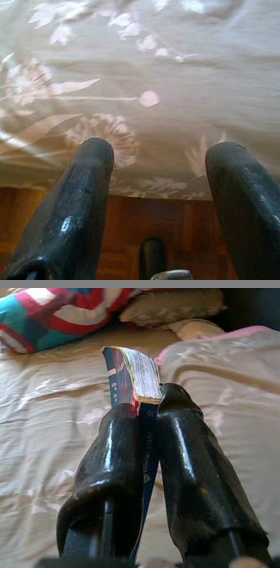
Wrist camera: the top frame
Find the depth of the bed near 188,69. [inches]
11.0in.
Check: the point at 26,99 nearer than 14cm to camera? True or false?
False.
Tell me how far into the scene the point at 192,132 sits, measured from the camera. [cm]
27.0cm.
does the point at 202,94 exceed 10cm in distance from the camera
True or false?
True.
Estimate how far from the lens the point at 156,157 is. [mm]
282mm.
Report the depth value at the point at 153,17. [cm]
29.6cm.
